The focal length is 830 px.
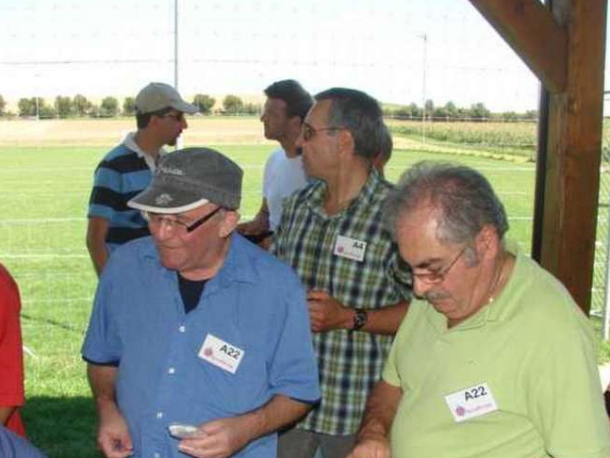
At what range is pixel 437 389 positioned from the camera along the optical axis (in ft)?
6.57

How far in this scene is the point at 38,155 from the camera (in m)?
25.5

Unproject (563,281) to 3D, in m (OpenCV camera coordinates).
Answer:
(1.19, 0.24, 3.84)

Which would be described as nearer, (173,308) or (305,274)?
(173,308)

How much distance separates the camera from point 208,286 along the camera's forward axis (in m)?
2.18

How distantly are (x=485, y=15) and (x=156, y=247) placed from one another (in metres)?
2.10

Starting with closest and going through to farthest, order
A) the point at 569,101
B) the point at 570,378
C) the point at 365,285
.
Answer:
the point at 570,378
the point at 365,285
the point at 569,101

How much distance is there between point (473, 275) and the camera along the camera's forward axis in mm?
1913

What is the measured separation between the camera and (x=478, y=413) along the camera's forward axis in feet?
6.29

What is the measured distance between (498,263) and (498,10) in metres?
1.98

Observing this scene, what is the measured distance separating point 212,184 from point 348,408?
117 cm

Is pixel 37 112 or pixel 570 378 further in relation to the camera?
pixel 37 112

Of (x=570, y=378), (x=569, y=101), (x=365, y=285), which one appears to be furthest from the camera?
(x=569, y=101)

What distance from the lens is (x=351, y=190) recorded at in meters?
3.03

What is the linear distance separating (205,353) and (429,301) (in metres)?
0.59

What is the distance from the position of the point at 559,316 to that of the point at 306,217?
4.55ft

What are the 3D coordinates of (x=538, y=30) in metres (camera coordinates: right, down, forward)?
(1.02, -0.87, 3.65)

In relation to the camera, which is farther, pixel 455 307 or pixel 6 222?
pixel 6 222

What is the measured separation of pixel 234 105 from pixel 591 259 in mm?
10136

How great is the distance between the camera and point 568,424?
1.79 m

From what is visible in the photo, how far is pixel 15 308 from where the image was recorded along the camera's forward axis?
6.69 ft

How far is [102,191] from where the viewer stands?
14.8 ft

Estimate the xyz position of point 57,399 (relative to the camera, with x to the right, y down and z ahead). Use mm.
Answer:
(-1770, 1219, 5902)
